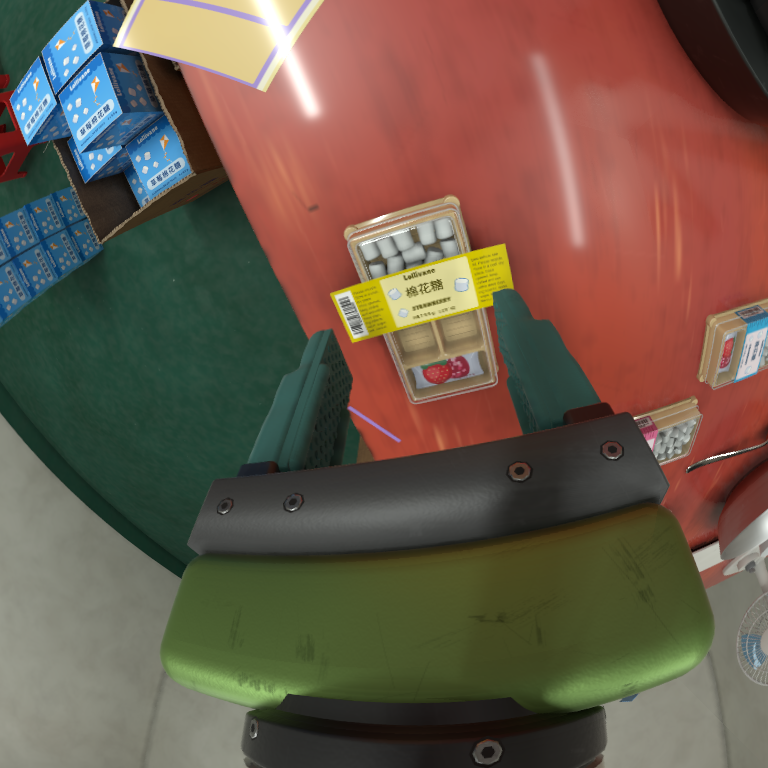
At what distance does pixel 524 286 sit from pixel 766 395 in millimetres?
331

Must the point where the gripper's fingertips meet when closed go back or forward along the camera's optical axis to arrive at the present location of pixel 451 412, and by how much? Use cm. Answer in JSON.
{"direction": "forward", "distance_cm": 10.6}

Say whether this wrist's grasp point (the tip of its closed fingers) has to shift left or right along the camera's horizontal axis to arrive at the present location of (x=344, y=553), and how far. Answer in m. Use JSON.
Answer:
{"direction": "left", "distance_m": 0.021}

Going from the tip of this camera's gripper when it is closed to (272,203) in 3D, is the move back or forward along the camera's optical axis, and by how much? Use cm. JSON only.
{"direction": "forward", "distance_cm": 2.1}

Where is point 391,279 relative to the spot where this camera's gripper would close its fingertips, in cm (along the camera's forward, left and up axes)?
(2.6, 1.1, 3.3)

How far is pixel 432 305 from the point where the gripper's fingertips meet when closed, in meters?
0.041

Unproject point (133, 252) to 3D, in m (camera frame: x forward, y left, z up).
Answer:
(0.920, 0.810, 0.425)

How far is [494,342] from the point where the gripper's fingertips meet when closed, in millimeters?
88

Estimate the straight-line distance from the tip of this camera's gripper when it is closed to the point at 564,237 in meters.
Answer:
0.109

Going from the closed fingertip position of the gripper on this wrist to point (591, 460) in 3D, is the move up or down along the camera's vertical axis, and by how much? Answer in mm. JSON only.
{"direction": "down", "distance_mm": 33}

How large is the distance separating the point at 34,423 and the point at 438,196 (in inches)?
106.00

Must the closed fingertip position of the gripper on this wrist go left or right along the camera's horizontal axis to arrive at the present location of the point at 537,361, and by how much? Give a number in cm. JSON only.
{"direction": "right", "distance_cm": 2.9}

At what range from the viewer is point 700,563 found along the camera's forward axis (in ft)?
1.505

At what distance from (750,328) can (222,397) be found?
142.4cm

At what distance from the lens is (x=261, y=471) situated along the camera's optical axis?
89 millimetres

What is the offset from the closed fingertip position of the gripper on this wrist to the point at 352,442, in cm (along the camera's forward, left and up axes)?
(123.0, 13.6, -24.6)

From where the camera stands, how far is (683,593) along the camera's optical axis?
0.102 ft

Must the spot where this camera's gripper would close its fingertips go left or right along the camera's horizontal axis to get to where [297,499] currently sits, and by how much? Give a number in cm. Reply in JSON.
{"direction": "left", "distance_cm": 3.1}

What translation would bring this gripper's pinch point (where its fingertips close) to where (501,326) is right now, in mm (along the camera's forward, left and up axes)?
(-25, -29, 1)

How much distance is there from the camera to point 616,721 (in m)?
0.946
